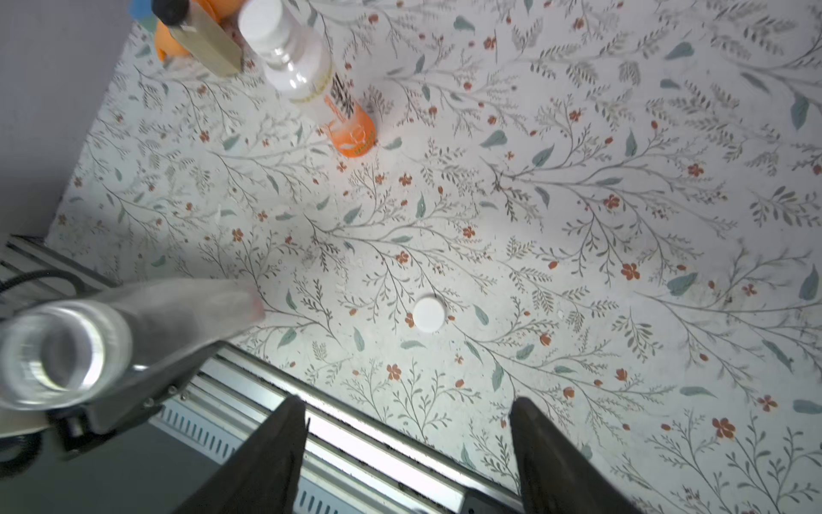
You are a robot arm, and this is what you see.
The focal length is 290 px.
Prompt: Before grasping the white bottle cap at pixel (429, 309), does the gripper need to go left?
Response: no

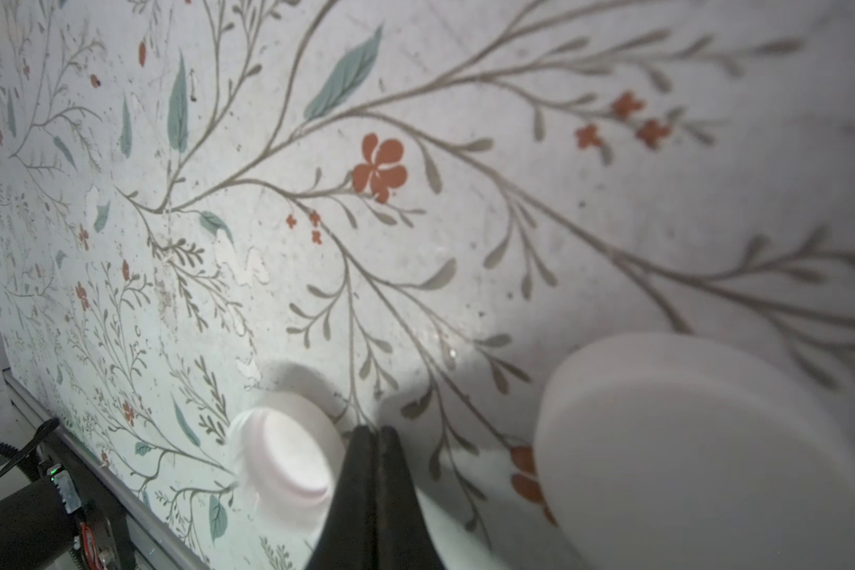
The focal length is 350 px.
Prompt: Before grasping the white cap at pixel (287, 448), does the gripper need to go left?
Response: yes

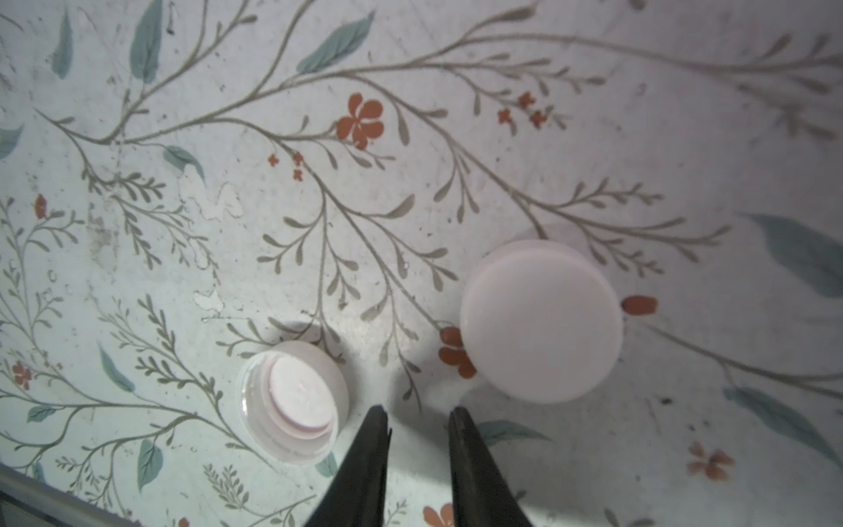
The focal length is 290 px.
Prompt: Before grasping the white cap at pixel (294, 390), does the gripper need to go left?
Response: yes

